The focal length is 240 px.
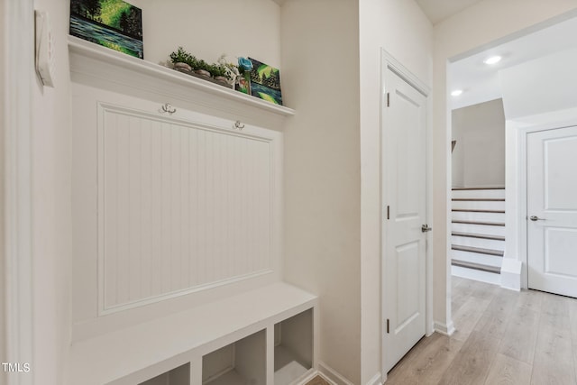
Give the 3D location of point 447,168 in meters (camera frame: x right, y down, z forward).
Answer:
(1.38, -0.21, 2.11)

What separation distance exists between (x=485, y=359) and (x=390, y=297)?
0.91m

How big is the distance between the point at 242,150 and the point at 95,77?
0.83 metres

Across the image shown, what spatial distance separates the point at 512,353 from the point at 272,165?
7.48ft

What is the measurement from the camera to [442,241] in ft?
6.91

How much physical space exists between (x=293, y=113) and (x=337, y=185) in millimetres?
662

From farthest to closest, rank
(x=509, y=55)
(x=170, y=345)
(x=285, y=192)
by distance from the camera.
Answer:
(x=509, y=55)
(x=285, y=192)
(x=170, y=345)

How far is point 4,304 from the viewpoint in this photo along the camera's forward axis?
1.29ft

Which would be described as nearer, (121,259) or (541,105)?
(121,259)

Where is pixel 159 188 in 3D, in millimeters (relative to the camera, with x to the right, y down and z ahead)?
(-709, -20, 1333)

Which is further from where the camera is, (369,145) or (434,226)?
(434,226)

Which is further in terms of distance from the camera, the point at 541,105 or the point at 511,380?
the point at 541,105

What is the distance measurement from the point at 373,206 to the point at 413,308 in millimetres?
986

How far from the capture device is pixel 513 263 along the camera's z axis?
10.3ft

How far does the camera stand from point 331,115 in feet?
5.13

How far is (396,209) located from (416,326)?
999 mm

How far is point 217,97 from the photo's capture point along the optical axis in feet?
4.89

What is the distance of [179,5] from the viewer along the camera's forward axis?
142 cm

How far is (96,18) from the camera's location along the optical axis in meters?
1.13

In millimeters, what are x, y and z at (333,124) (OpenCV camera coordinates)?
(286, -433, 1556)

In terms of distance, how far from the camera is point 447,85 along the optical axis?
2125 mm

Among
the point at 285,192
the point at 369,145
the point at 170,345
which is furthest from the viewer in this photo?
the point at 285,192

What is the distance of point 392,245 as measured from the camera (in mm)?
1636
